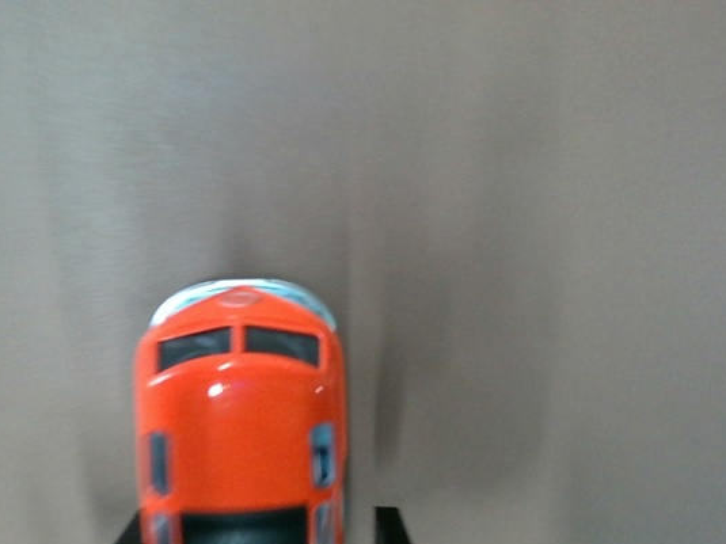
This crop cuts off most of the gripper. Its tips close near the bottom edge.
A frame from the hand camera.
TCP correction for the bus near (243, 468): left: 0.2 cm, up: 3.7 cm
lens-to-bus near (243, 468) distance: 11.3 cm
